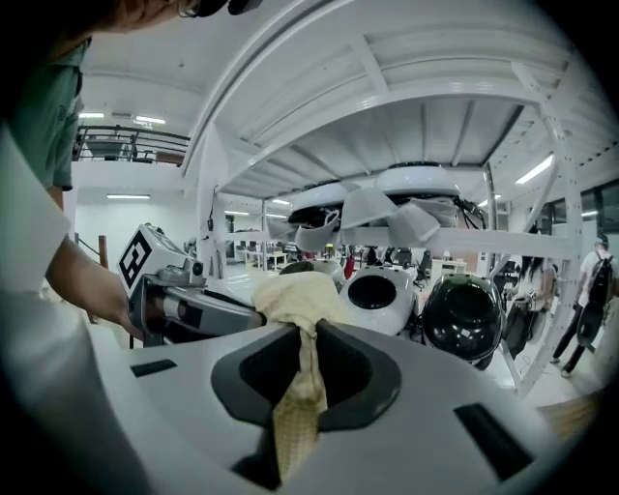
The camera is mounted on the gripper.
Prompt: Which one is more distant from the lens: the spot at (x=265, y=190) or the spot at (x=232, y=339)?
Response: the spot at (x=265, y=190)

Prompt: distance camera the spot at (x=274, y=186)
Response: 118.3 cm

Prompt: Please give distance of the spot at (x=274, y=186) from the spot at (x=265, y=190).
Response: 16.9 cm

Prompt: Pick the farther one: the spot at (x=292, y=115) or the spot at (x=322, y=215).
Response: the spot at (x=292, y=115)

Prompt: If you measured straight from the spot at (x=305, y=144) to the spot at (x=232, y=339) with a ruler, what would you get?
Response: 74.8 cm

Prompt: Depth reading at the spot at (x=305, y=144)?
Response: 59.3 cm

